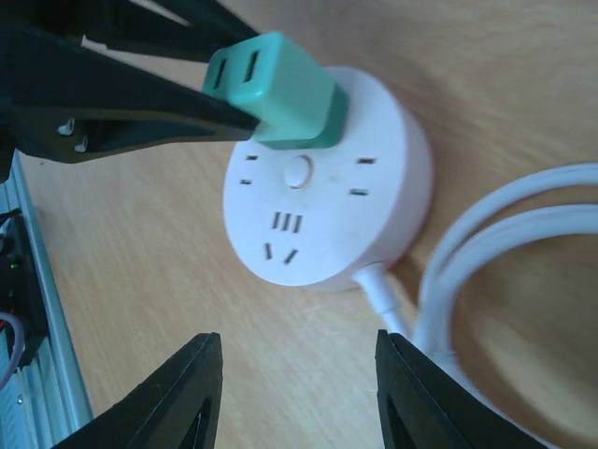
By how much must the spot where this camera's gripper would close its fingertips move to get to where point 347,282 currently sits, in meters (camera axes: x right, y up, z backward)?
(0.021, 0.009, -0.058)

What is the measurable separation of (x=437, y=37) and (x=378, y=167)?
0.250 feet

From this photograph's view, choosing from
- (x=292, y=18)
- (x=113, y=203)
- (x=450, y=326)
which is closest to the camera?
(x=450, y=326)

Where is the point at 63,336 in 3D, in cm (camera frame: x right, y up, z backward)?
(-22.3, -10.9, -34.8)

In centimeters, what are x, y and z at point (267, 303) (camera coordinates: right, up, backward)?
(-1.6, -4.5, -20.1)

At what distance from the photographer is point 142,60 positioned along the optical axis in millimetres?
348

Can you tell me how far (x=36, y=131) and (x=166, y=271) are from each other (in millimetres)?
164

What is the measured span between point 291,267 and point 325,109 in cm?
6.5

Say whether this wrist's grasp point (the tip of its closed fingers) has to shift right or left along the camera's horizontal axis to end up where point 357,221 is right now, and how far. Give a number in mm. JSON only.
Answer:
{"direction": "right", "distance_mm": 23}

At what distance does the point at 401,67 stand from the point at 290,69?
7.7cm

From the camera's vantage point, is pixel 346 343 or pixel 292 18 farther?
pixel 292 18

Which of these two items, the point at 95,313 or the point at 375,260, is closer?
the point at 375,260

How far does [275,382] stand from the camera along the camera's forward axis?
188 mm

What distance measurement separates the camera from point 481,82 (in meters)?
0.15

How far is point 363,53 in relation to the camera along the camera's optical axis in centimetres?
19.1

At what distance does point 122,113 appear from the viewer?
4.39 inches

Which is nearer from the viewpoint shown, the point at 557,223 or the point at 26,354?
the point at 557,223

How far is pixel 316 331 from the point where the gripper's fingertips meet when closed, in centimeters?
8.6

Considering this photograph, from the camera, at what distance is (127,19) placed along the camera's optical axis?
0.15m

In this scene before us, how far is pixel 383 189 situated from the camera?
0.14 metres

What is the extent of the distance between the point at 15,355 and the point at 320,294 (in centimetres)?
36.0

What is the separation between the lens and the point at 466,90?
0.508ft

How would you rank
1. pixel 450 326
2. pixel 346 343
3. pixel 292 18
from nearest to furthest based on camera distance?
1. pixel 450 326
2. pixel 346 343
3. pixel 292 18

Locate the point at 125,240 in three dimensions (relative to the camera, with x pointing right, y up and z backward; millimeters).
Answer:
(-143, -16, -307)

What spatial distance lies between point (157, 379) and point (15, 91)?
0.08 meters

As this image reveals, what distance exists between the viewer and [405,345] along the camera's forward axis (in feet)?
0.26

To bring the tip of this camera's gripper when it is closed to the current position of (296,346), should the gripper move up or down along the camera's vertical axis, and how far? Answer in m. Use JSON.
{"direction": "down", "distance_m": 0.029}
